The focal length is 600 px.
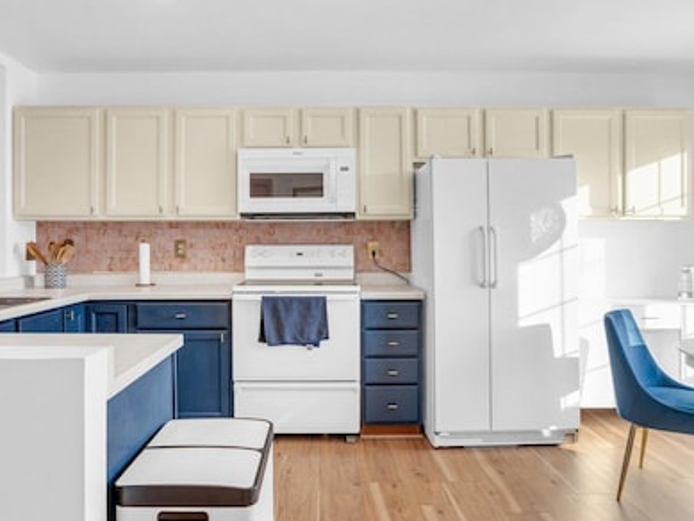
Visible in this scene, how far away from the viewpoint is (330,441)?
361cm

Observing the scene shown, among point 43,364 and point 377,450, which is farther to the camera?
point 377,450

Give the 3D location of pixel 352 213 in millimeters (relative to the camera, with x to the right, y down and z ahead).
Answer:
(31, -312, 3908)

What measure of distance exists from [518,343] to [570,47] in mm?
1850

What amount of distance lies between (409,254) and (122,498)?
3.13m

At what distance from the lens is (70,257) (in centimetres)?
403

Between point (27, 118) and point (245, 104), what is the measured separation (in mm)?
1437

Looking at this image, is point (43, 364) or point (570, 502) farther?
point (570, 502)

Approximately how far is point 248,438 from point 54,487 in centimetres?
54

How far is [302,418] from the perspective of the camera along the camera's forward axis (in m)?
3.59

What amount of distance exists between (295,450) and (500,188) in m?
1.92

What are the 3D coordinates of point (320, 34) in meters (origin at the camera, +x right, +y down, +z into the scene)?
(-0.16, -1.31, 3.42)

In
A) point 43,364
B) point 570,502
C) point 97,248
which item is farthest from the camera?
point 97,248

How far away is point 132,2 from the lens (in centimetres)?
291

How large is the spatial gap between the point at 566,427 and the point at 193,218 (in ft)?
8.64

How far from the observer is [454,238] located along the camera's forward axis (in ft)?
11.4

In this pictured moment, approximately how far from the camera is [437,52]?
377 centimetres

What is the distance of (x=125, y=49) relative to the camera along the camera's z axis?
363 centimetres

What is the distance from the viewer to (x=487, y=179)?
3.47 m

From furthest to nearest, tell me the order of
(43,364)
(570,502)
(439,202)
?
(439,202)
(570,502)
(43,364)

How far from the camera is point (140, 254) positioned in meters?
4.10

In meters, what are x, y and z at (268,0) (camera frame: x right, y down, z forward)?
(-0.39, -1.29, 2.92)
